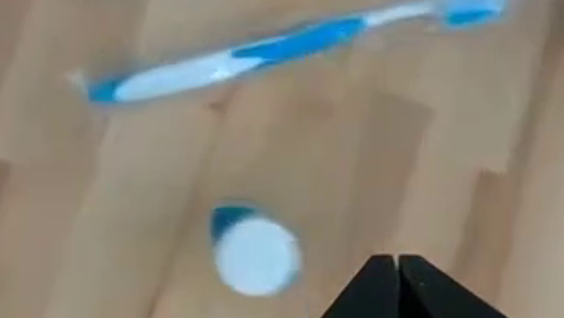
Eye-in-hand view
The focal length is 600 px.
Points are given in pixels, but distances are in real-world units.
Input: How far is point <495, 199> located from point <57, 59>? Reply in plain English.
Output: As the crow flies, point <495, 199> to point <57, 59> is 21.0 cm.
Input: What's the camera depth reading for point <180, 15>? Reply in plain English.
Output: The camera sees point <180, 15> at a depth of 27.6 cm.
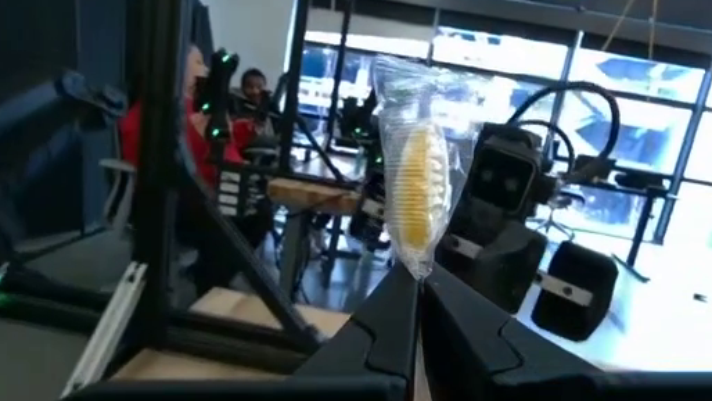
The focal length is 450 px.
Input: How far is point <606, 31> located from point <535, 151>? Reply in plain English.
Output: As the crow flies, point <606, 31> to point <535, 151> is 435.6 cm.
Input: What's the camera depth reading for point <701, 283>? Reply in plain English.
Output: The camera sees point <701, 283> at a depth of 355.1 cm.
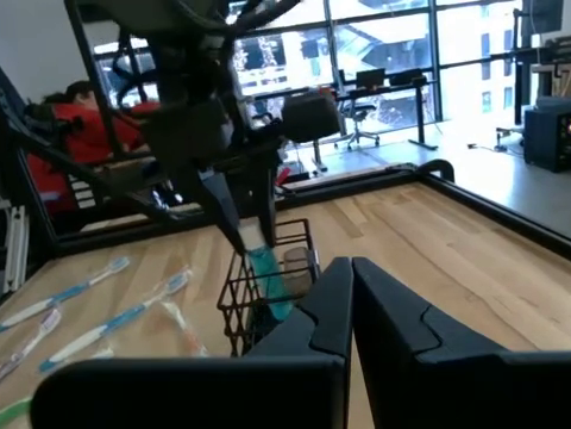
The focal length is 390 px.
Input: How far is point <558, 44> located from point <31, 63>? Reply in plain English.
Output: As the crow flies, point <558, 44> to point <31, 63> is 453.6 cm.
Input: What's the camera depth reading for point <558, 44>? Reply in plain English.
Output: The camera sees point <558, 44> at a depth of 312.7 cm.
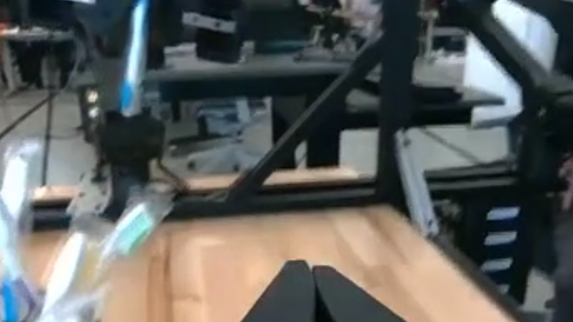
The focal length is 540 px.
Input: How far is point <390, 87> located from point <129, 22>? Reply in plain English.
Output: As the crow flies, point <390, 87> to point <129, 22> is 41.8 cm.
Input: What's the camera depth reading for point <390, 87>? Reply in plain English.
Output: The camera sees point <390, 87> at a depth of 77.4 cm.
